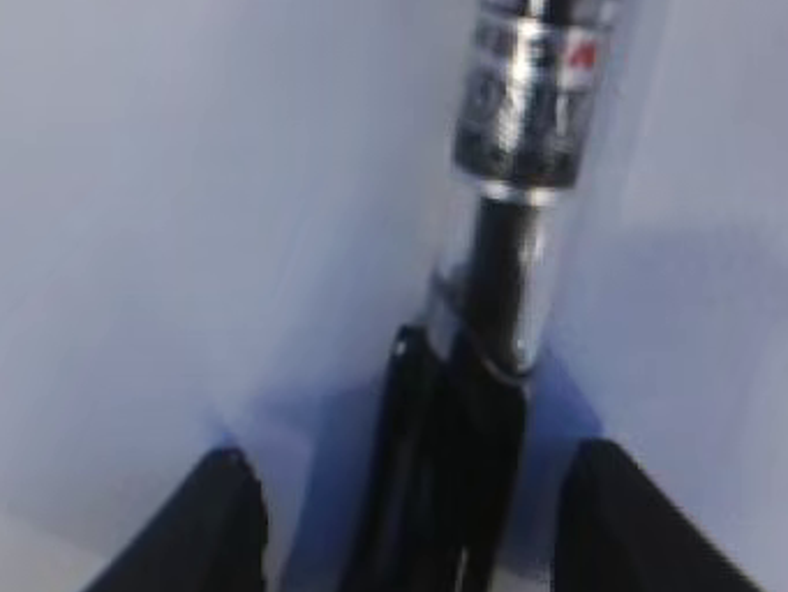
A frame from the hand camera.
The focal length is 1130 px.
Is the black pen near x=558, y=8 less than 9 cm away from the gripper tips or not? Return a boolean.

True

